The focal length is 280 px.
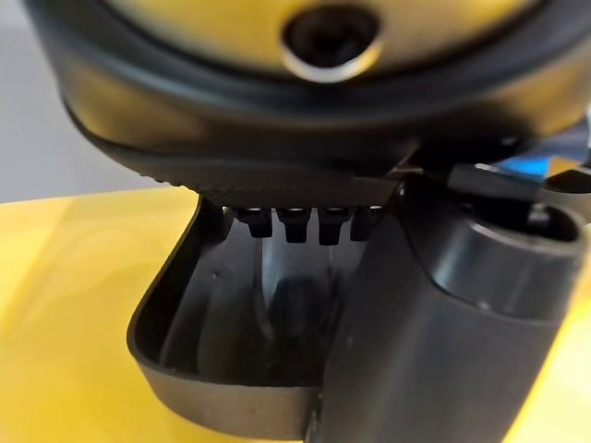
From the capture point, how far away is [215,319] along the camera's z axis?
0.149 metres

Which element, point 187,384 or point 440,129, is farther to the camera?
point 187,384

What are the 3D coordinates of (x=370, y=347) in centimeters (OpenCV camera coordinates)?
(1.4, 2.6, 6.4)

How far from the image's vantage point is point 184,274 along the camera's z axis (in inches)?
6.19

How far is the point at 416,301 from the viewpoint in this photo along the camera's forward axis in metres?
0.053

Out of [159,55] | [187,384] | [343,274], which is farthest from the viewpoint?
[343,274]

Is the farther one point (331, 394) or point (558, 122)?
point (331, 394)

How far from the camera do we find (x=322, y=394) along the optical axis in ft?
0.283

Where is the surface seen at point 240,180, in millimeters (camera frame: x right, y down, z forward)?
(-17, -13, 70)

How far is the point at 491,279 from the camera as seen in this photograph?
0.047m

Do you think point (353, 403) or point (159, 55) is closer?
point (159, 55)

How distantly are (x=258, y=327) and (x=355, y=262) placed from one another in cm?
6.5

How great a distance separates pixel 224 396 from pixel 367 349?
6.4cm

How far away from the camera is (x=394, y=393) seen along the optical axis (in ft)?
0.197

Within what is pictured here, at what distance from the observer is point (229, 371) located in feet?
0.421

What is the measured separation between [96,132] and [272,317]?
118mm

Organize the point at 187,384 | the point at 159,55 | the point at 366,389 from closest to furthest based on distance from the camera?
the point at 159,55
the point at 366,389
the point at 187,384

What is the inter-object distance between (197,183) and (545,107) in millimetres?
74

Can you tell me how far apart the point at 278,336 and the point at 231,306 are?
31 mm

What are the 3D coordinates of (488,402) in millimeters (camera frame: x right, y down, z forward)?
(36, 34, 56)

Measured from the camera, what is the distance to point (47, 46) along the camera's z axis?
0.048 metres

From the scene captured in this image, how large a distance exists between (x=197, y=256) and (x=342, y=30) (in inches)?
6.04

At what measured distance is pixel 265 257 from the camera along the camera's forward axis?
0.173 metres
